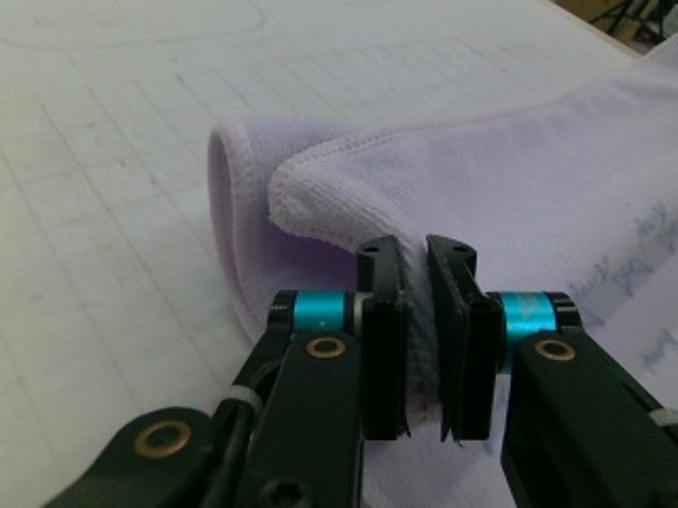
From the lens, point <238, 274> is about 12.6 centimetres away.
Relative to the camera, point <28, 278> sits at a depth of 13.8 centimetres.
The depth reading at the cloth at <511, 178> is 16.7 centimetres.
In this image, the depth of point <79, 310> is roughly 13.5 centimetres.
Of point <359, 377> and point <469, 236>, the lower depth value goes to point <359, 377>.
